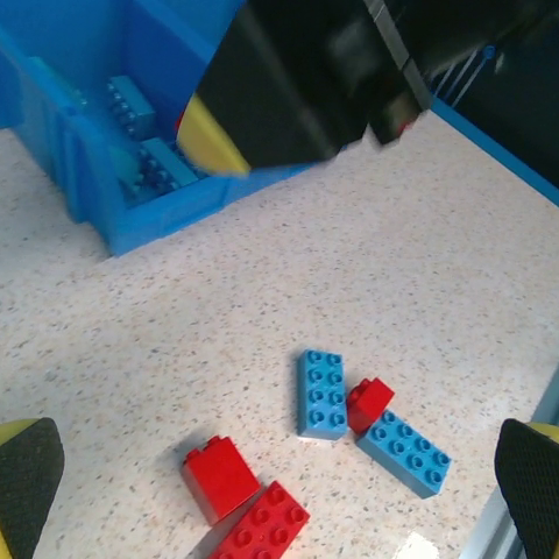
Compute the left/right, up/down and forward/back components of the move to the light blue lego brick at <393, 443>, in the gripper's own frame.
83 mm right / 183 mm down / 173 mm forward
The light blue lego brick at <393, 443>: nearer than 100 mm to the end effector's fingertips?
No
